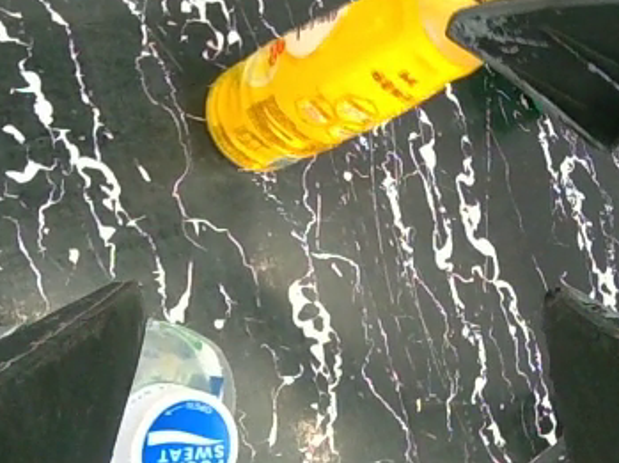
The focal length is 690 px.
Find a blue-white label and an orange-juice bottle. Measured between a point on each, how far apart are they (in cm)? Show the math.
Blue-white label: at (188, 435), depth ≈ 17.4 cm
Orange-juice bottle: at (369, 59), depth ≈ 29.9 cm
Difference in the image plane ≈ 13.1 cm
Depth difference = 29.9 − 17.4 = 12.5 cm
Straight-line distance = √(difference in the image plane² + depth difference²) = √(13.1² + 12.5²) = 18.1 cm
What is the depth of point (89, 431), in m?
0.12
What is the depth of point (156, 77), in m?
0.40
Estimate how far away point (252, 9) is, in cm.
44.5
